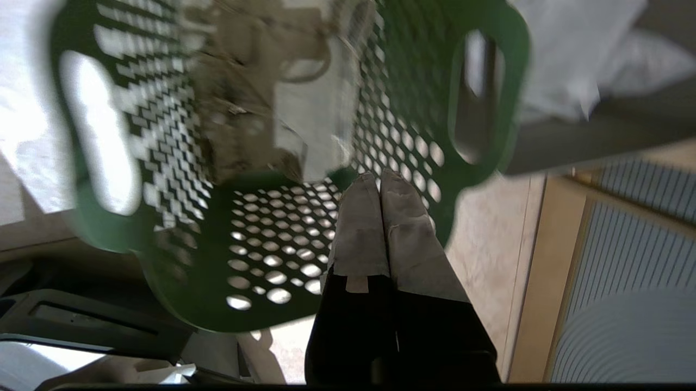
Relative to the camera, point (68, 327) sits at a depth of 359 mm.
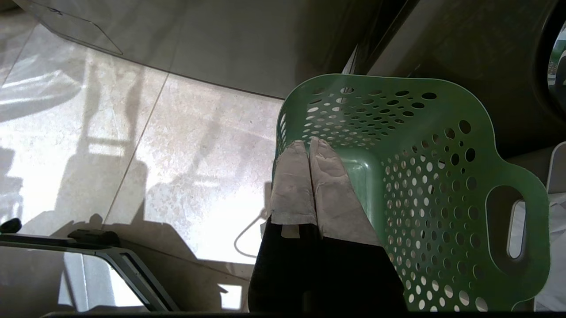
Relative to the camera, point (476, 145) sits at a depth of 375 mm.
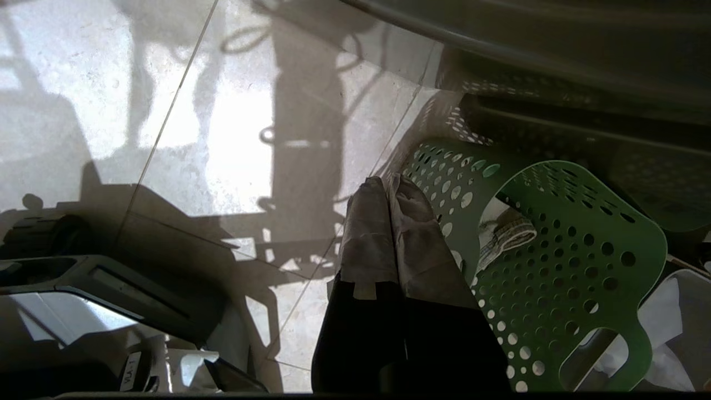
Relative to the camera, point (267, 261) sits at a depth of 669 mm.
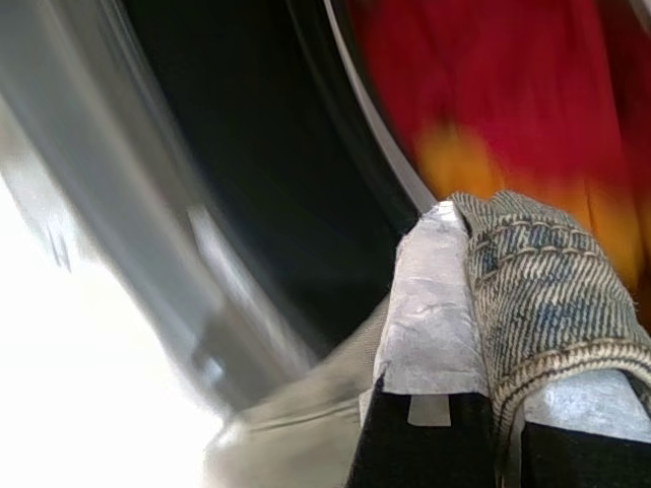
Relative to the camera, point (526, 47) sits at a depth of 376 mm.
